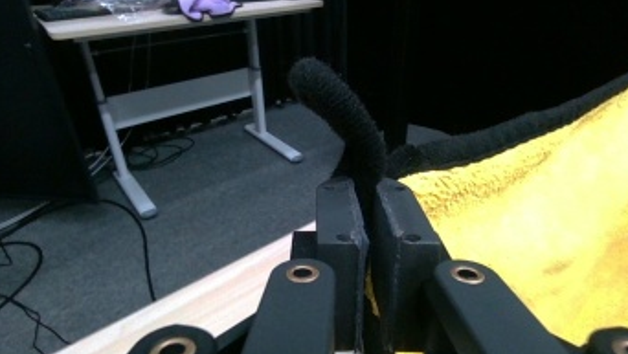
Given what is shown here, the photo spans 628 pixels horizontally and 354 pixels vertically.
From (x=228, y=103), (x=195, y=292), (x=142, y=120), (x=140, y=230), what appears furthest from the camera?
(x=228, y=103)

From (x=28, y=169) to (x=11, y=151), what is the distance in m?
0.087

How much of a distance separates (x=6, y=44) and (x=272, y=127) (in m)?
1.498

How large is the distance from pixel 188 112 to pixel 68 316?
1483mm

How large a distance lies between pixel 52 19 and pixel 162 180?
2.837ft

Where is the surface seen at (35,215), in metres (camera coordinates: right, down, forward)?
(-1.246, 0.173, 1.794)

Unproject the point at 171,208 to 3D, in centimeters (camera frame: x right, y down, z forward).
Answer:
(-65.3, 14.3, 183.7)

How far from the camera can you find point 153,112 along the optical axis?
2.099m

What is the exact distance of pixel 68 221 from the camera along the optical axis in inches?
69.74

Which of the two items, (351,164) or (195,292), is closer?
(351,164)

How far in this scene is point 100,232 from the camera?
66.92 inches

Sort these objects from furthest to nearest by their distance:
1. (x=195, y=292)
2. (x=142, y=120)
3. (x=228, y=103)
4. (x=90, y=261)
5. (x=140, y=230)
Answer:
(x=228, y=103) > (x=142, y=120) > (x=140, y=230) > (x=90, y=261) > (x=195, y=292)

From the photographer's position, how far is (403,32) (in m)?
1.777

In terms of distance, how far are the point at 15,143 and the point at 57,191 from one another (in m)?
0.232

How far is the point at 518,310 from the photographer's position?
0.060m

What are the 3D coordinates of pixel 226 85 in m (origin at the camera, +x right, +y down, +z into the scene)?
(-0.514, -0.542, 2.366)

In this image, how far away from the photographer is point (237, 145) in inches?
93.91

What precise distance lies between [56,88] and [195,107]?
0.918 metres

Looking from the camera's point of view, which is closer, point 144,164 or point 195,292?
point 195,292

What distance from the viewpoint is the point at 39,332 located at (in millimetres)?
1265

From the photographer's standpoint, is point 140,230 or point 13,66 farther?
point 140,230

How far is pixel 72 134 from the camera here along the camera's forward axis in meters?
1.479

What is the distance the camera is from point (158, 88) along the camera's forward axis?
6.834 ft
